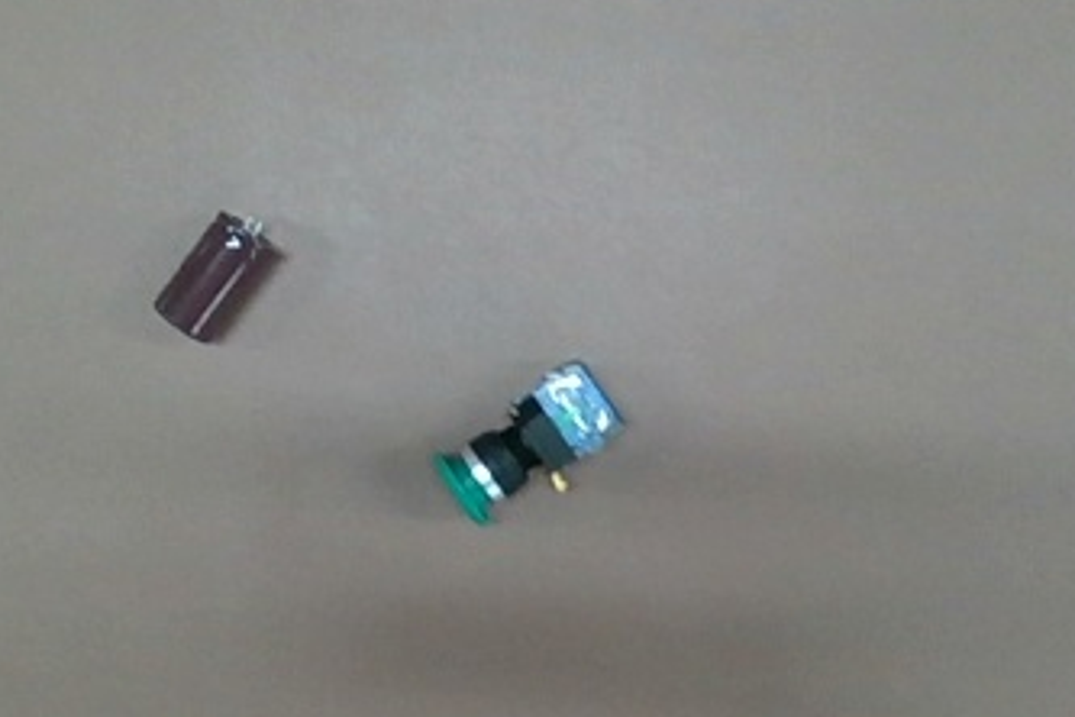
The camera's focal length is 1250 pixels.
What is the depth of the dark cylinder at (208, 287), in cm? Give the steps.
True span ≈ 5.5 cm
Opposite edges: (178, 327), (256, 225)
Apparent span = √((256 - 178)² + (327 - 225)²) = 128 px
Distance = focal length · true span / apparent span = 1250 · 5.5 / 128 = 53.7 cm
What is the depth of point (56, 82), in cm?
54.5
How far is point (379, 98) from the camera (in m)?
0.542
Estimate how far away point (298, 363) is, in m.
0.556
